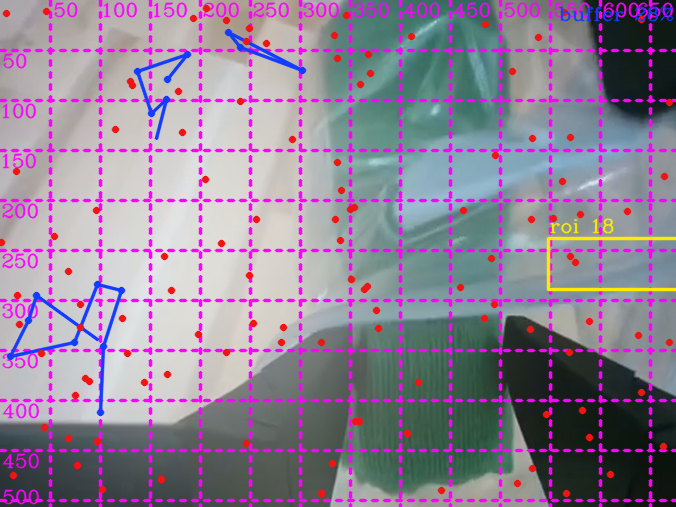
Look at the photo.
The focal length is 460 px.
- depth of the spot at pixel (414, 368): 9 cm
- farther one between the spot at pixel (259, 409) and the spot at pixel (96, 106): the spot at pixel (96, 106)
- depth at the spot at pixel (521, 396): 9 cm
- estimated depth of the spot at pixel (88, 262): 24 cm
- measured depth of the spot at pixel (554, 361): 8 cm
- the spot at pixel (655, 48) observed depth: 5 cm
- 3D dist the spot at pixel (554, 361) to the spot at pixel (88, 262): 23 cm
